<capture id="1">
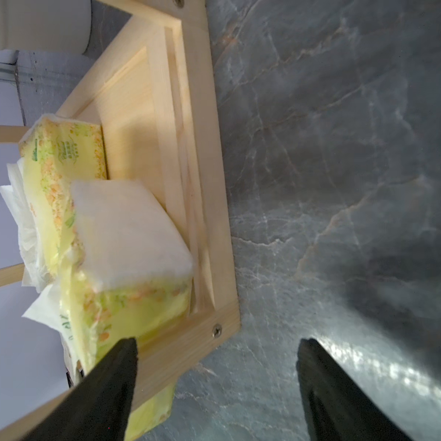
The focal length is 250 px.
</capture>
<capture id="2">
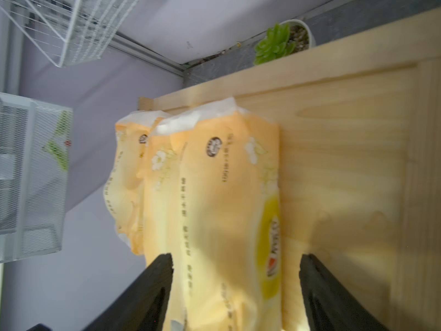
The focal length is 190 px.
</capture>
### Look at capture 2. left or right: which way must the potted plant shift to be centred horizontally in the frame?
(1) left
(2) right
(1) left

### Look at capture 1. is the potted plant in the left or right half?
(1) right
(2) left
(2) left

